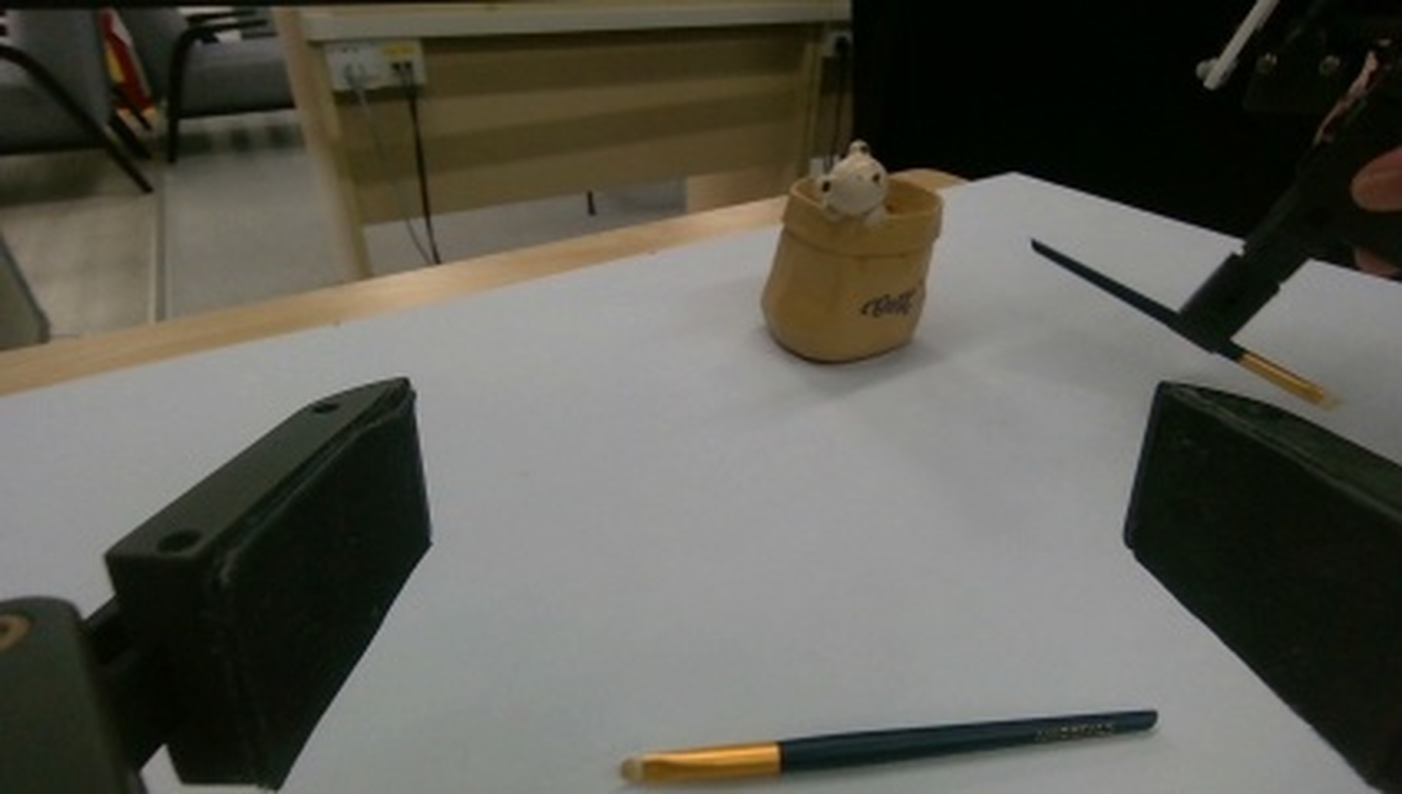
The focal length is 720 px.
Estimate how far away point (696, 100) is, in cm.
176.1
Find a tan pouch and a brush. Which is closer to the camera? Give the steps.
Tan pouch: pixel (851, 272), depth: about 33.9 cm
Brush: pixel (894, 749), depth: about 18.9 cm
Compare the depths: 18.9 < 33.9
Closer: brush
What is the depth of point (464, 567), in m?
0.245
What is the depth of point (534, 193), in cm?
165.8
